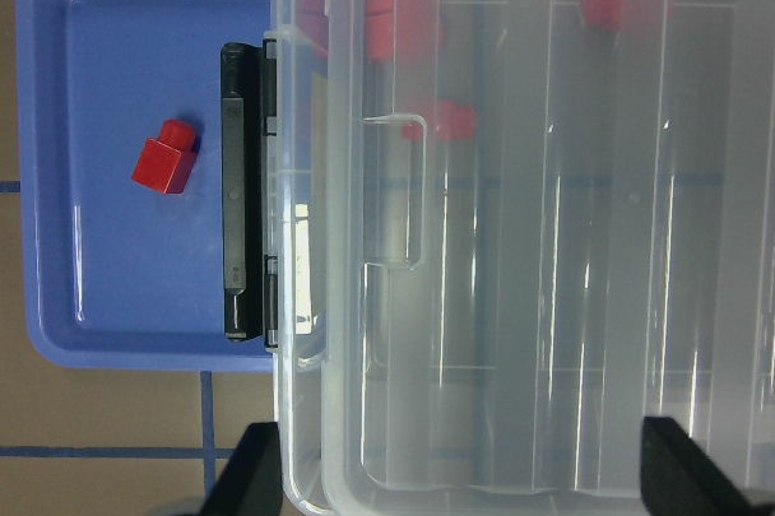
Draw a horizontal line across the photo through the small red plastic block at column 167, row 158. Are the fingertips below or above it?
below
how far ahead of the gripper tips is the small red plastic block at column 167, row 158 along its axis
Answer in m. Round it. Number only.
0.31
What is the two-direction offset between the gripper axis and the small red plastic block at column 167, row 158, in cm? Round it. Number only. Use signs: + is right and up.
[-21, 7]
